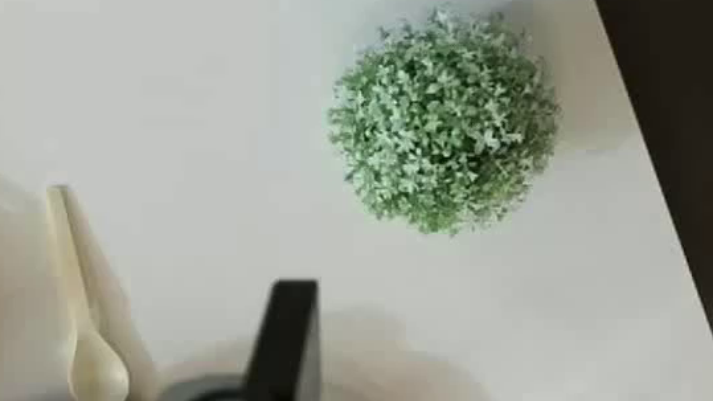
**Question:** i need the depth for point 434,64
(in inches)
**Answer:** roughly 19.4 inches

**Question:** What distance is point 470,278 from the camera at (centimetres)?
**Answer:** roughly 62.8 centimetres

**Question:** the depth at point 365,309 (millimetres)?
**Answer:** roughly 629 millimetres

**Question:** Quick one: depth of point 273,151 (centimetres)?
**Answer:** roughly 60.7 centimetres

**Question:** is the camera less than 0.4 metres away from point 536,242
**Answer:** no

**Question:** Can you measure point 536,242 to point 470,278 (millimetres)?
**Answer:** roughly 49 millimetres

